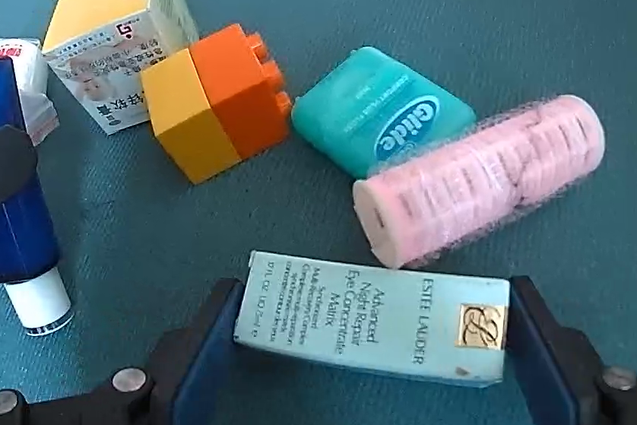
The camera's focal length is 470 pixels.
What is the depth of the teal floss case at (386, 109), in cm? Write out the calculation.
Real size ≈ 3.9 cm
Edge pixels: (341, 168), (416, 72)
Apparent size = √((416 - 341)² + (168 - 72)²) = 122 px
Depth = focal length · real size / apparent size = 470 · 3.9 / 122 = 15.0 cm
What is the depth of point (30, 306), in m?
0.113
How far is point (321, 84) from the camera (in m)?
0.149
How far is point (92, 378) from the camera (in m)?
0.120
